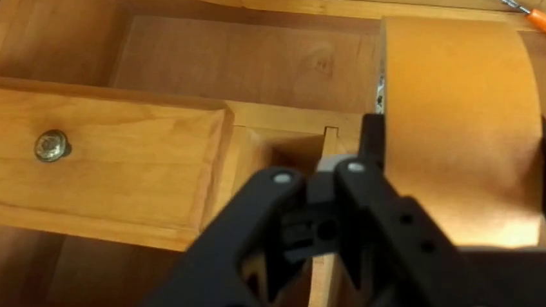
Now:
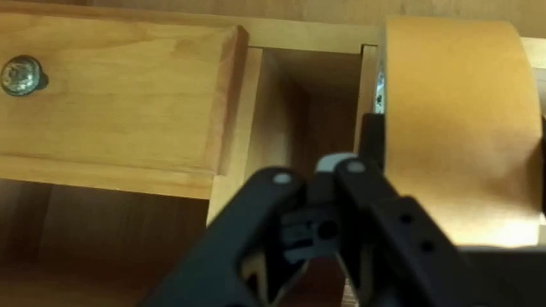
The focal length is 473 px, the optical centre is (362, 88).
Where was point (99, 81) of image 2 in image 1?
[111, 151]
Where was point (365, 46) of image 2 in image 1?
[328, 128]
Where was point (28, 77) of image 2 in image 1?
[56, 147]
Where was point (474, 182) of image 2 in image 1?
moved
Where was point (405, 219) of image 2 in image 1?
on the gripper
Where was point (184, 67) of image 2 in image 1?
[179, 142]
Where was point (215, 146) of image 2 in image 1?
[198, 208]
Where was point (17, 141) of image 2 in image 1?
[42, 198]
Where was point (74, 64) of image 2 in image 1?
[93, 136]
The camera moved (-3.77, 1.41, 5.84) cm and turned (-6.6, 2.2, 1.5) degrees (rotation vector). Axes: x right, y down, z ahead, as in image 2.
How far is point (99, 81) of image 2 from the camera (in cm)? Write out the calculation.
Same point in image 1: (111, 151)
Lens distortion: small
Without the rotation = (111, 151) rotated by (6.6, -2.2, -1.5) degrees = (91, 104)
Parallax in y = 104 - 81 = 23 px
Pixels from centre = 104 - 88 = 16 px
Depth = (focal length * move down - pixels from centre * move ahead) / parallax = (473 * 1.41 - 16 * 5.84) / 23 = (666.93 - 93.44) / 23 = 573.49 / 23 = 24.9 cm
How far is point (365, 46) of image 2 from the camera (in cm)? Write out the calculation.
Same point in image 1: (328, 128)
Lens distortion: small
Without the rotation = (328, 128) rotated by (6.6, -2.2, -1.5) degrees = (310, 75)
Parallax in x = 310 - 365 = -55 px
Pixels from centre = 310 - 362 = -52 px
Depth = (focal length * move right - pixels from centre * move ahead) / parallax = (473 * (-3.77) - (-52) * 5.84) / (-55) = (-1783.21 - (-303.68)) / (-55) = -1479.53 / (-55) = 26.9 cm
